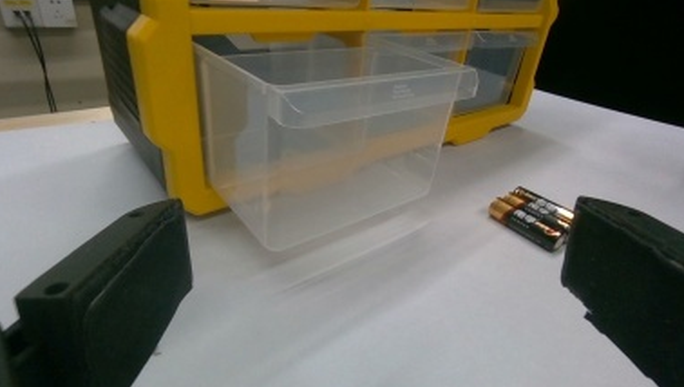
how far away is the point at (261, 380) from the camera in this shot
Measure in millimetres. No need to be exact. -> about 154 mm
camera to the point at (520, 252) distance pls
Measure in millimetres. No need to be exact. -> about 245 mm
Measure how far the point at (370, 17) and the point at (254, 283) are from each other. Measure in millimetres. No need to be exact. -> about 183 mm
